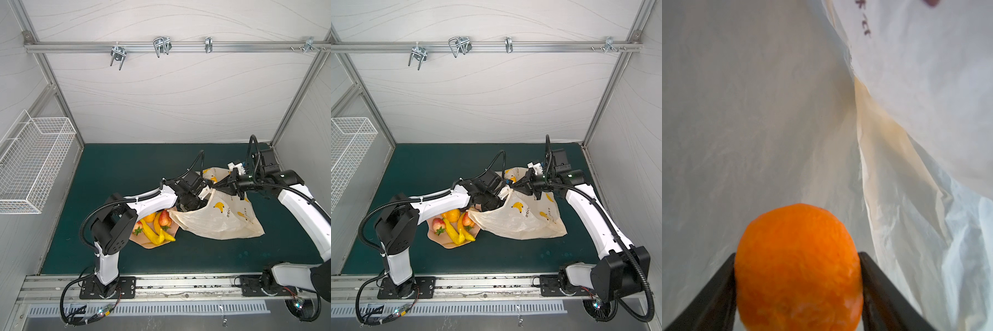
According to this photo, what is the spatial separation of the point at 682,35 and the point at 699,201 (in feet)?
0.389

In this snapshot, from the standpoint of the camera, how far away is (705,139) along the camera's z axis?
0.135 meters

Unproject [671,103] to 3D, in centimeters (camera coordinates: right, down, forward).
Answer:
(-11.4, -4.2, 11.8)

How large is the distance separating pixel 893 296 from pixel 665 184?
0.495 feet

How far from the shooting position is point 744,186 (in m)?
0.160

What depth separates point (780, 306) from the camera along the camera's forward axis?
0.231ft

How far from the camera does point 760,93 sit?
167 millimetres

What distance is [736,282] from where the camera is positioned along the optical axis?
0.077m

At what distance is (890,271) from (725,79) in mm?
321

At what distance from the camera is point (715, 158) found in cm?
14.1

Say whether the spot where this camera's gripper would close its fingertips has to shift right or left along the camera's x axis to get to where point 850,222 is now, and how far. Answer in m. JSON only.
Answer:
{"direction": "right", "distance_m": 0.044}

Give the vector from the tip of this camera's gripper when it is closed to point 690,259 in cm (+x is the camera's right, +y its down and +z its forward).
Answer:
(-9.2, 2.0, 3.7)

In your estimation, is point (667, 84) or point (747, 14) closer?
point (667, 84)

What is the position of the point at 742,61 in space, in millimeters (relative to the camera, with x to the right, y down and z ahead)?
(-77, -87, 154)

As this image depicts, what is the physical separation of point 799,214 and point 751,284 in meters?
0.032

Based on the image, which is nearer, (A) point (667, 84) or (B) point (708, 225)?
(A) point (667, 84)

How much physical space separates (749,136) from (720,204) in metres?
0.061

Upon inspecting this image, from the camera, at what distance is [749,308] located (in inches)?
2.79

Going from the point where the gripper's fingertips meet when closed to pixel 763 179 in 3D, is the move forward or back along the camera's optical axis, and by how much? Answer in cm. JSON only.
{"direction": "forward", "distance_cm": 8.0}

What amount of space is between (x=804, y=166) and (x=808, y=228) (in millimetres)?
133

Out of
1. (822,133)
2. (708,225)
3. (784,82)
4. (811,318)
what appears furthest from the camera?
(822,133)

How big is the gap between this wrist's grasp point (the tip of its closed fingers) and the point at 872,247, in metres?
0.229

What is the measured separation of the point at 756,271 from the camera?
0.072 m

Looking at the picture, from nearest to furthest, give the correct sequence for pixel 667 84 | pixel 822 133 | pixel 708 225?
pixel 667 84
pixel 708 225
pixel 822 133

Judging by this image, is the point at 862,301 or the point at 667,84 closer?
the point at 862,301

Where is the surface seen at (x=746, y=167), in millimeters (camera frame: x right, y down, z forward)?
(-75, 2, 161)

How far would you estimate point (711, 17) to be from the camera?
135 millimetres
